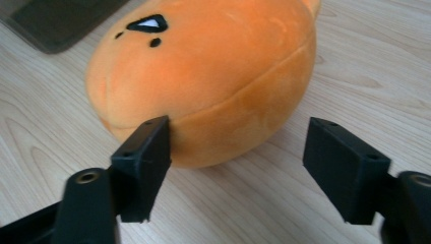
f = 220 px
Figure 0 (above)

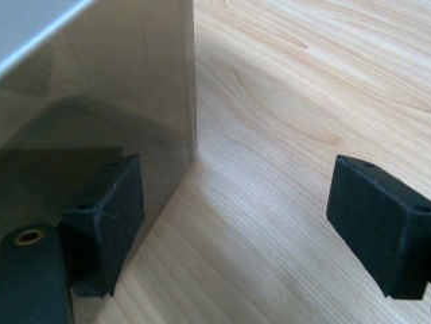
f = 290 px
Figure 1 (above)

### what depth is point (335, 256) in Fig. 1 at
Approx. 14.1 centimeters

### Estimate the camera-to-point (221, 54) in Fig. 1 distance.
Approx. 23.1 centimeters

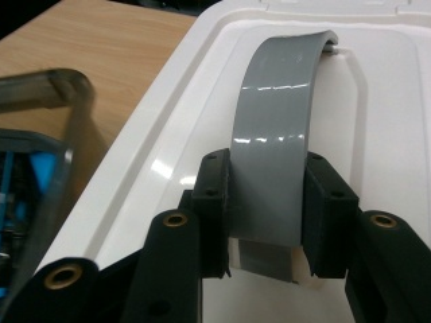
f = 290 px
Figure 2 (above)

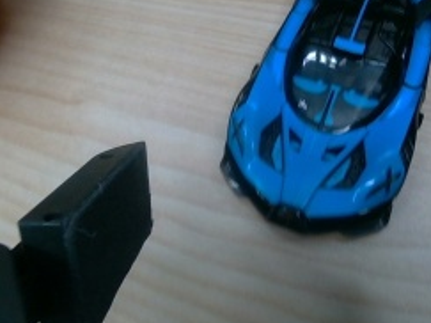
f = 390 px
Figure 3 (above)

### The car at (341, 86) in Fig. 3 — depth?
Approx. 14.1 centimeters

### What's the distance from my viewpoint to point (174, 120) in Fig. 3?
Approx. 17.2 centimeters

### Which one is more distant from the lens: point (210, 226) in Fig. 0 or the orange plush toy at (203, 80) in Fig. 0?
Point (210, 226) in Fig. 0

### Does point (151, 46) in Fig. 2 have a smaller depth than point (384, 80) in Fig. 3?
No

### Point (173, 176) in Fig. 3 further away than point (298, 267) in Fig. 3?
Yes

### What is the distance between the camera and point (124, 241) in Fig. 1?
Approx. 8.2 centimeters

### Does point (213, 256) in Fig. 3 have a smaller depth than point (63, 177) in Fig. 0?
Yes

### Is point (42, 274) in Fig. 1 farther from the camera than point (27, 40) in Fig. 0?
No

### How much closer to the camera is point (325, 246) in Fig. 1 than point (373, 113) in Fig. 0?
3.1 centimeters

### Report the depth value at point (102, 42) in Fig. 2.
Approx. 47.5 centimeters

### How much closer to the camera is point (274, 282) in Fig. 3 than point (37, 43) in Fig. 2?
36.5 centimeters

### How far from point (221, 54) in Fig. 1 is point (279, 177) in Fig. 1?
Approx. 11.8 centimeters

